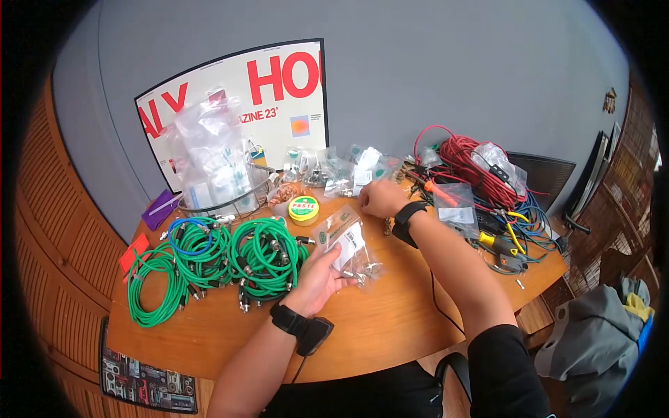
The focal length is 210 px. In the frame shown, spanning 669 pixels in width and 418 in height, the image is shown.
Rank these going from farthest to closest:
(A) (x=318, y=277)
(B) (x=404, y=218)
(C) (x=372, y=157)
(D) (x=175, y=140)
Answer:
(C) (x=372, y=157), (D) (x=175, y=140), (B) (x=404, y=218), (A) (x=318, y=277)

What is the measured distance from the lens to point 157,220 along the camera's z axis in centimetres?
50.6

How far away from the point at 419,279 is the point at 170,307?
55.7 cm

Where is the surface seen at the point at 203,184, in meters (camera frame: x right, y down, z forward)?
(-0.356, -0.089, 0.458)

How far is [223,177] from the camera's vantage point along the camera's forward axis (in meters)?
0.470

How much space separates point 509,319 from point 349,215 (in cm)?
35.3

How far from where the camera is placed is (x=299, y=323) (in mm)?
294

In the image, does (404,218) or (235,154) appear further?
(235,154)

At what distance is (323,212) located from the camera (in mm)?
543

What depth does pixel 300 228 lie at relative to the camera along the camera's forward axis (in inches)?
20.47

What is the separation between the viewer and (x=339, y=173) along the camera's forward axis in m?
0.583

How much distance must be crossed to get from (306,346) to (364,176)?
1.501 feet

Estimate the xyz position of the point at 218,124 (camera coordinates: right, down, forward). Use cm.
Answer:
(-30.8, -23.4, 42.6)

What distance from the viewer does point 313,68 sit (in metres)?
0.449

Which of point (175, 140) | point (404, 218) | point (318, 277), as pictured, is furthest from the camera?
point (175, 140)

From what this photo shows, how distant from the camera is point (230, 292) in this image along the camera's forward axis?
379 mm

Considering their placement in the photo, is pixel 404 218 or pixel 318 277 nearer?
pixel 318 277

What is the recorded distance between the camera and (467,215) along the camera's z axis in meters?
0.490

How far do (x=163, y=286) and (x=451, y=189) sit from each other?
0.844 m

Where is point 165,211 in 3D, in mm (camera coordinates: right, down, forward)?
(-566, -25, 507)

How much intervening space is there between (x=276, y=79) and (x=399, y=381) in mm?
824

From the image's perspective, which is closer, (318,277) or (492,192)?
(318,277)

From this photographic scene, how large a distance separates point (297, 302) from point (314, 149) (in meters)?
0.461
